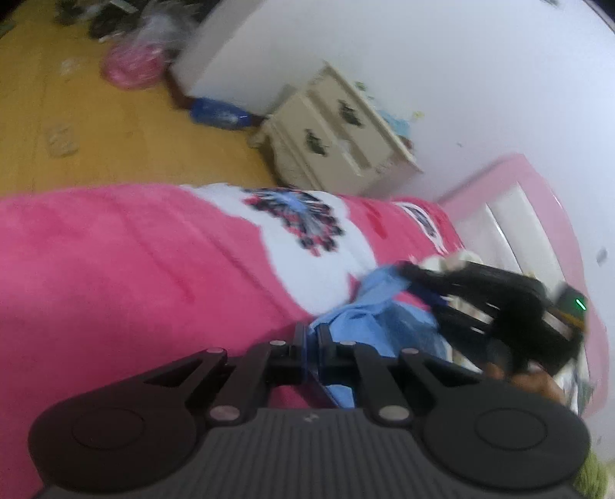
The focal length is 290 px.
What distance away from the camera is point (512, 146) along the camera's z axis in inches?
38.20

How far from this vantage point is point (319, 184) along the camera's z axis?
1.085 m

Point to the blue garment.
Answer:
(369, 308)

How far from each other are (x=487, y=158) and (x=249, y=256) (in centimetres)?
129.4

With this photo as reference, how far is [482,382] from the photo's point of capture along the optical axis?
64 millimetres

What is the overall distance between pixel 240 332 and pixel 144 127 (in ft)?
3.224

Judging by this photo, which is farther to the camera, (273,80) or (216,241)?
(273,80)

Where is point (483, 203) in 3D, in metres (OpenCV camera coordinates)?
(0.757, -0.239, 1.040)

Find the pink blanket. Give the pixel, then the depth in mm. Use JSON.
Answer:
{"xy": [116, 245], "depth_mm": 124}

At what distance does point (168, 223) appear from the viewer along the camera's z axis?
15.7 cm

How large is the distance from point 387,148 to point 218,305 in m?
0.927

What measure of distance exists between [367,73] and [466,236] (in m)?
0.942

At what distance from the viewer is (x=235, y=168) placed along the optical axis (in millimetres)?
1062

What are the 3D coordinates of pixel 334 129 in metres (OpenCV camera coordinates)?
(0.100, -0.495, 1.005)

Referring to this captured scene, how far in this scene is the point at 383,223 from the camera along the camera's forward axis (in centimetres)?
45.9

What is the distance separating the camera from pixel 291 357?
0.098m

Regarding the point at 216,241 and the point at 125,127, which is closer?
the point at 216,241

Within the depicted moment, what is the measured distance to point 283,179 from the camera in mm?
1179

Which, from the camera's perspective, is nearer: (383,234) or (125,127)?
(383,234)
